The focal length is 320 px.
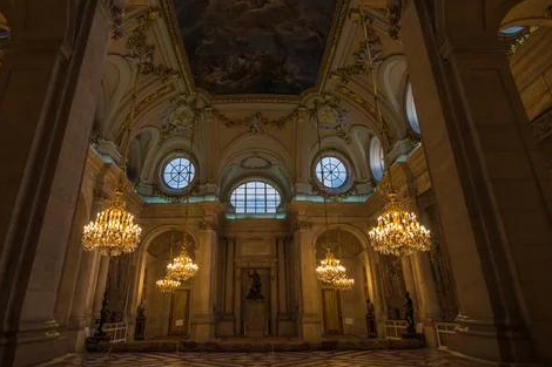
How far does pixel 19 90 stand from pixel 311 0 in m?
9.17

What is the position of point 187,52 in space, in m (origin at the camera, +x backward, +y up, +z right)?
(-11.88, 5.01, -3.39)

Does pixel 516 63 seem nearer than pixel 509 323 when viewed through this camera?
No

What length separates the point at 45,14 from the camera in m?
3.99

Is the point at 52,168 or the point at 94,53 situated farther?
the point at 94,53

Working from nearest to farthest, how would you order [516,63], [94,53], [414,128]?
[94,53], [516,63], [414,128]

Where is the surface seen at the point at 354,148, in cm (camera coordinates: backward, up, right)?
(-1776, 194, 417)

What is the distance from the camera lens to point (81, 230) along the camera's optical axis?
11109 millimetres

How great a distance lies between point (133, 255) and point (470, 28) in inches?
640

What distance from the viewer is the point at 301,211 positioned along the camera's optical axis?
56.1 feet

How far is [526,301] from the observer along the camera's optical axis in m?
3.18

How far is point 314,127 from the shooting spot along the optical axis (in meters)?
16.6

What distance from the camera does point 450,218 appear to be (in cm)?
398

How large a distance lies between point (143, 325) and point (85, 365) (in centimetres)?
872

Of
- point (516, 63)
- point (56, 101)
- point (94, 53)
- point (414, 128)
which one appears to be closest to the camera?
point (56, 101)

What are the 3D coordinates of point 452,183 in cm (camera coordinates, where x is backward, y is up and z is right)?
(-390, 1, 204)

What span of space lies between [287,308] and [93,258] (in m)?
11.2

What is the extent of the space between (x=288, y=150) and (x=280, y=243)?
5910mm

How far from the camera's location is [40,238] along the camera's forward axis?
3259mm

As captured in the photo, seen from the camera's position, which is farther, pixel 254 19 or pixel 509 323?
pixel 254 19

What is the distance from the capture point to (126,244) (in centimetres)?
766

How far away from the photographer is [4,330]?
281 centimetres

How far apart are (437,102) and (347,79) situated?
32.0 feet
